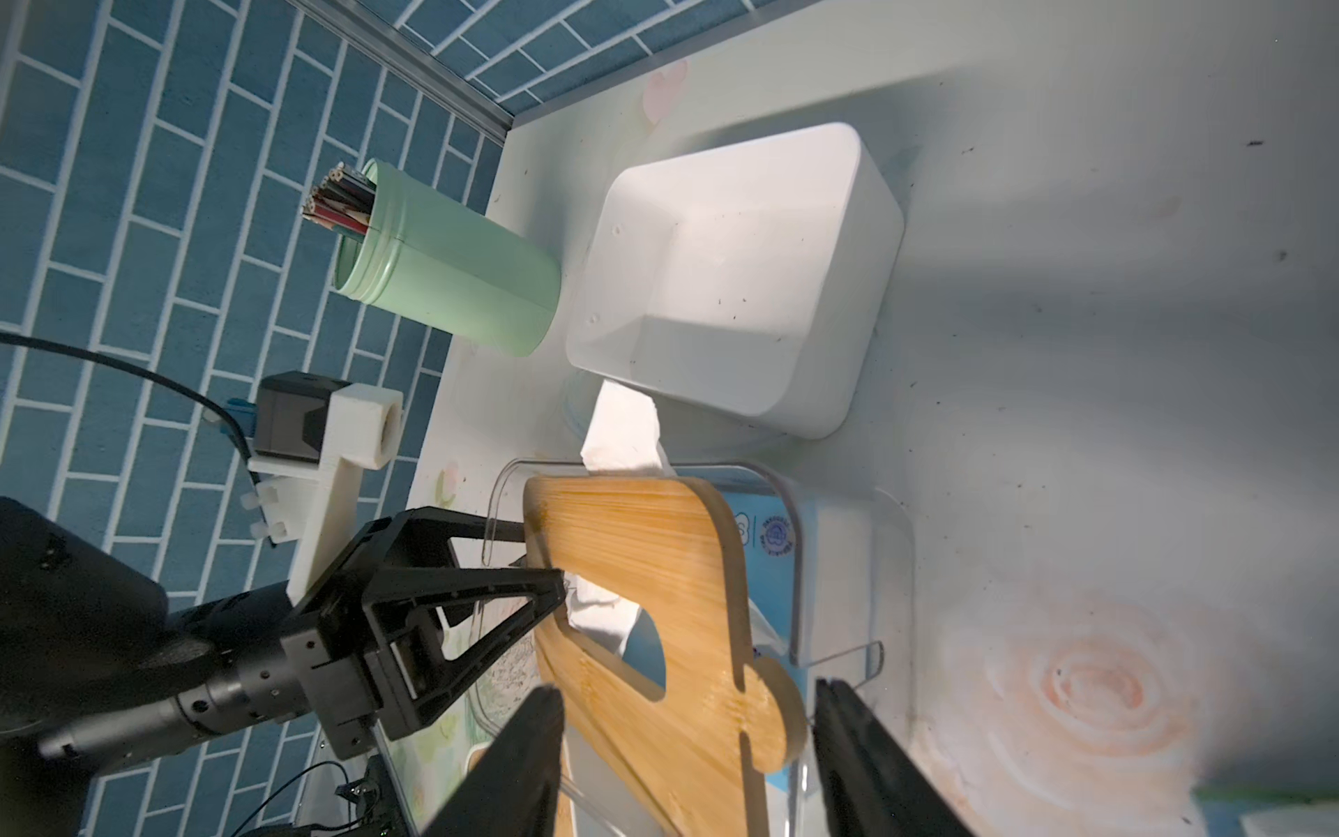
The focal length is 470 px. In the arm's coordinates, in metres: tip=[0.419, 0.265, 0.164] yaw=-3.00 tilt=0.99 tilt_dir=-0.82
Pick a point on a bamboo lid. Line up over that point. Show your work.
Bamboo lid: at (653, 566)
Spot straight below the gripper: (762, 679)
Offset right in the picture ≈ -0.041 m
Offset up in the picture ≈ 0.026 m
Picture right, in the arm's axes = (cos(yaw), sin(yaw)) = (cos(-3.00), sin(-3.00)) = (-0.990, -0.141)
Picture up, in the arm's axes = (-sin(yaw), cos(yaw)) = (0.141, -0.990)
Move = offset right × picture right + offset up × picture up = -0.041 × (-0.990, -0.141) + 0.026 × (0.141, -0.990) = (0.044, -0.020) m
Target = tip + move = (0.419, 0.265) + (0.044, -0.020) = (0.463, 0.245) m
Length of the move = √(0.044² + (-0.020)²) = 0.048 m
Lined up already (within 0.02 m)? 0.048 ≥ 0.02, so no
